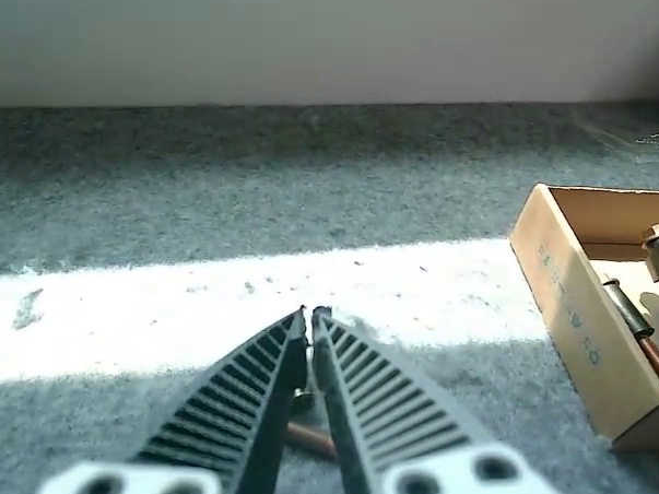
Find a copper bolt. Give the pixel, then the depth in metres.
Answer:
(309, 438), 0.224 metres

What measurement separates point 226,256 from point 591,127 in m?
0.39

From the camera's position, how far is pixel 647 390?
215 mm

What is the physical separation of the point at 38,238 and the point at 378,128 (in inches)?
11.15

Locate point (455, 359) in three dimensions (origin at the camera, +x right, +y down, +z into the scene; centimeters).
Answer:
(7.0, 6.2, 27.3)

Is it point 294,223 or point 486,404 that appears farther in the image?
point 294,223

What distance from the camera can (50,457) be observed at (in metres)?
0.21

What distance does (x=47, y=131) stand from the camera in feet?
1.27

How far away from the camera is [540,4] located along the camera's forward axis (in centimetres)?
44.8

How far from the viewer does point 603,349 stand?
24.5 cm

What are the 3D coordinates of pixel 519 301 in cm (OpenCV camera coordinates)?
(12.0, 3.4, 31.1)

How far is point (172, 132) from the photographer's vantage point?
405 millimetres

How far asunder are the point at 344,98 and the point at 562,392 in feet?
1.05

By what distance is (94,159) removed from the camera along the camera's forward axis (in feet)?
1.21

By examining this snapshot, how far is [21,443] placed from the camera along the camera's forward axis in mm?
217

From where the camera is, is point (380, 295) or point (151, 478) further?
point (380, 295)

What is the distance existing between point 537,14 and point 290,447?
43.4 centimetres
